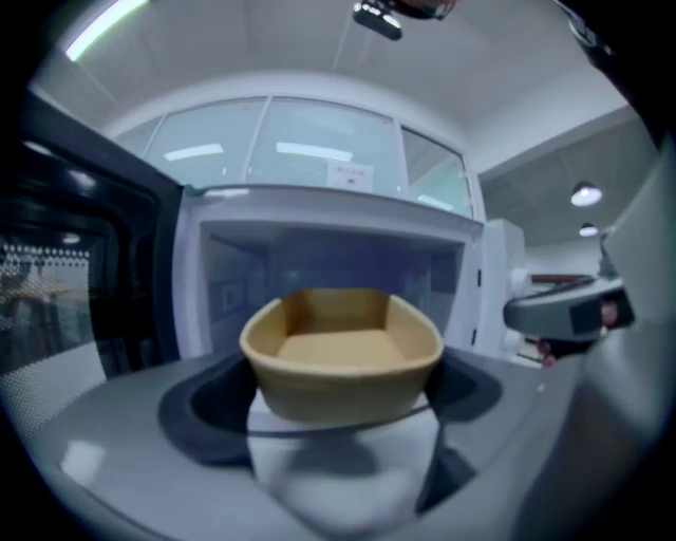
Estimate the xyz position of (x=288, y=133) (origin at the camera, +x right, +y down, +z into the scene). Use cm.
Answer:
(-35.6, -96.6, 89.4)

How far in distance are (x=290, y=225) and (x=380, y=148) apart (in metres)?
1.331

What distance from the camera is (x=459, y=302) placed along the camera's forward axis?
0.562 feet

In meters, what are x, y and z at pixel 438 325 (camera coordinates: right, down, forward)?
(0.141, 0.079, 0.199)

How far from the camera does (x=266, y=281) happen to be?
1.143 feet

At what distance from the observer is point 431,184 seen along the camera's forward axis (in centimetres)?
132.8

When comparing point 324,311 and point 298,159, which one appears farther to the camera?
point 298,159

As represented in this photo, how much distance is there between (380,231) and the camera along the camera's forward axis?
5.68 inches

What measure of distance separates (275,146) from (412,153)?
1186 mm

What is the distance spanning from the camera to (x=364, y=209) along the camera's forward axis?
0.450 feet

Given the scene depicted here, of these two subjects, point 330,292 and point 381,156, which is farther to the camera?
point 381,156

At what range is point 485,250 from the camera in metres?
0.169

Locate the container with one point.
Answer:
(341, 354)

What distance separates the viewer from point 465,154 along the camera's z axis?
1266 millimetres

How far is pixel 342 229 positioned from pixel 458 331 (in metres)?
0.193

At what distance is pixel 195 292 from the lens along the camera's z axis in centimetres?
11.0

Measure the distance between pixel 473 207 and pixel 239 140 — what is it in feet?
6.888
